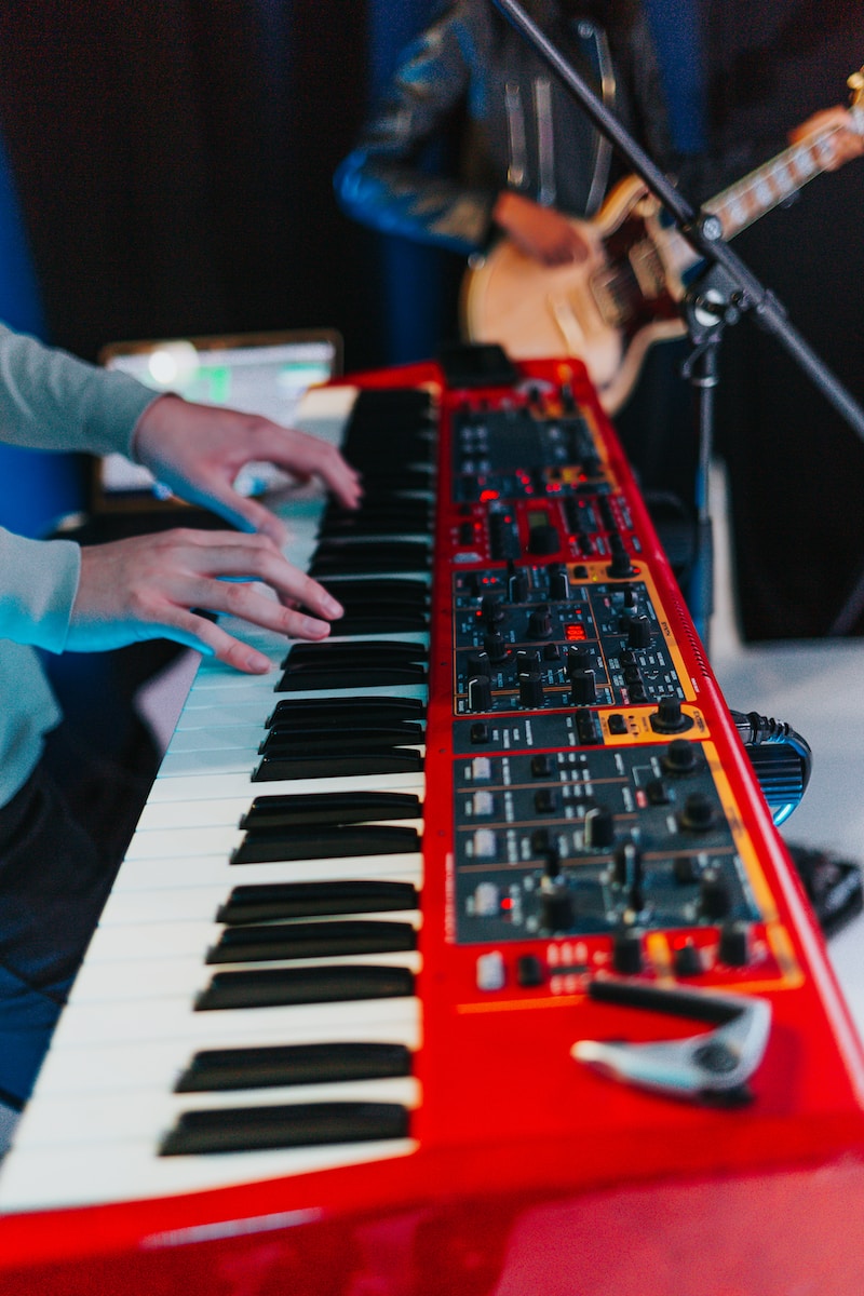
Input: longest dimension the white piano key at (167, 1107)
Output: 0.152 m
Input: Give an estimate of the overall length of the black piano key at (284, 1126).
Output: 0.092 m
